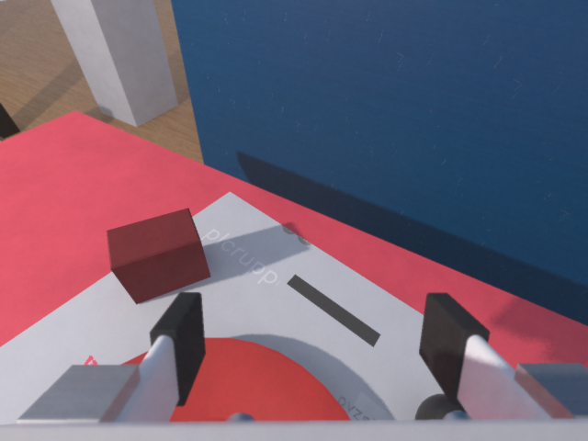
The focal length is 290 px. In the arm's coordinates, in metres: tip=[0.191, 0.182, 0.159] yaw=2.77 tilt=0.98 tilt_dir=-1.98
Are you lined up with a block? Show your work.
Block: at (157, 255)
Where the gripper would land if it went straight down: (293, 394)
Error right in the image ≈ -0.102 m
Error up in the image ≈ 0.082 m
Image right, in the arm's axes = (cos(yaw), sin(yaw)) = (cos(2.77), sin(2.77)) = (-0.932, 0.363)
Image up, in the arm's axes = (-sin(yaw), cos(yaw)) = (-0.363, -0.932)
Move = error right × image right + error up × image up = -0.102 × (-0.932, 0.363) + 0.082 × (-0.363, -0.932) = (0.065, -0.113) m
Target = tip + move = (0.191, 0.182) + (0.065, -0.113) = (0.256, 0.069) m
Length of the move = √(0.065² + (-0.113)²) = 0.130 m
Lined up (within 0.02 m)? 0.130 ≥ 0.02, so no
